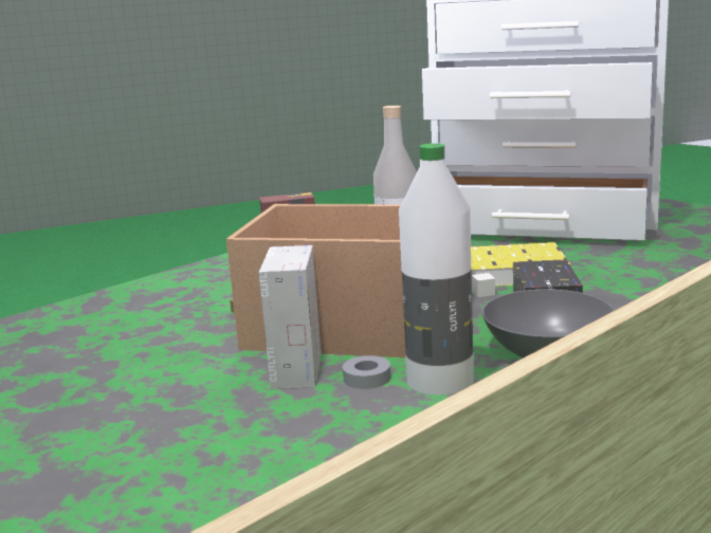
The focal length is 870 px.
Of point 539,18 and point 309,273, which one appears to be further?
point 539,18

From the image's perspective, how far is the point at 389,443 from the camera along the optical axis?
0.600m

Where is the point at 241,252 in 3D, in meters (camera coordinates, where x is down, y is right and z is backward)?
(-0.020, -0.161, -1.231)

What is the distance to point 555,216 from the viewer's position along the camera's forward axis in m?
1.630

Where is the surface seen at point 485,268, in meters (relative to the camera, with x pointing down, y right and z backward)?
(0.003, 0.220, -1.473)

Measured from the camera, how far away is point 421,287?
41.92 inches

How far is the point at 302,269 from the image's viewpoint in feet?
3.595

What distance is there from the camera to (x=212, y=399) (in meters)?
1.133

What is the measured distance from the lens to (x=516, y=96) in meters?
1.581

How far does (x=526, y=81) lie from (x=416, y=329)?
27.73 inches

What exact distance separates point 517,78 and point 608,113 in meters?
0.177

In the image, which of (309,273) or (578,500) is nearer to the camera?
(578,500)

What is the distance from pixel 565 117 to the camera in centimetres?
159.8

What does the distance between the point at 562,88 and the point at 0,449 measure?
3.638 feet

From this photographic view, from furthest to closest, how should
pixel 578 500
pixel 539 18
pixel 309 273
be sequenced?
pixel 539 18 → pixel 309 273 → pixel 578 500

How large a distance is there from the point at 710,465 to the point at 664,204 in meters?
1.045

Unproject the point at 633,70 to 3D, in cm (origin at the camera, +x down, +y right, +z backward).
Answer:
(-34.8, 49.2, -153.4)

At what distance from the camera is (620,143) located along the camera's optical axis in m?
1.698

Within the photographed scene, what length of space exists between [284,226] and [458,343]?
43.8 cm

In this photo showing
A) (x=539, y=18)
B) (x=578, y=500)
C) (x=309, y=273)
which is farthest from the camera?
(x=539, y=18)

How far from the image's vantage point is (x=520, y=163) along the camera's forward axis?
1776mm

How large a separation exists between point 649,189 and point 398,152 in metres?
0.693
